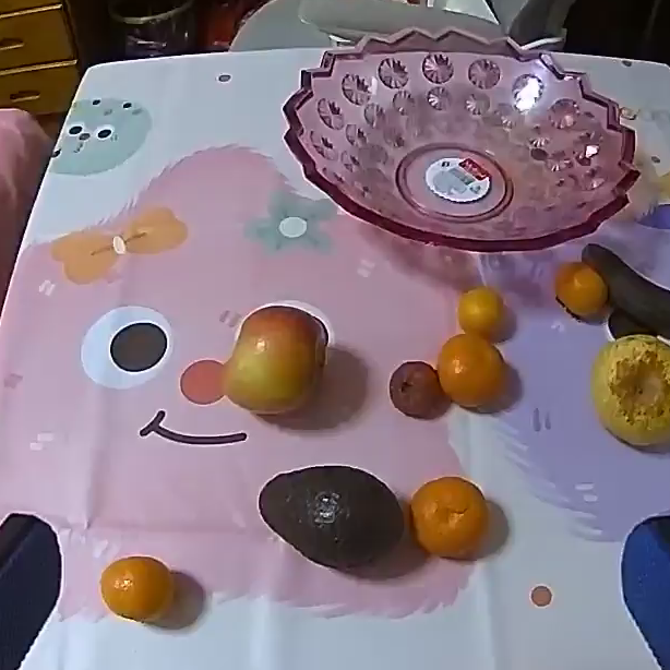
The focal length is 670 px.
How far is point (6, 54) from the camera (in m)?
1.37
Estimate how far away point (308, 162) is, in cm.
46.8
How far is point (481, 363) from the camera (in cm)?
41.1
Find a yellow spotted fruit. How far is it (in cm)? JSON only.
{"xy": [644, 390], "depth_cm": 38.4}
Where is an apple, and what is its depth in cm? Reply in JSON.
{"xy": [275, 359], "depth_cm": 38.6}
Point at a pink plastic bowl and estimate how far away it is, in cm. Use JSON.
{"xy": [464, 139], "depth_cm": 58.1}
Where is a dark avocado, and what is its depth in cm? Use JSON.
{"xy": [333, 515], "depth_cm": 34.5}
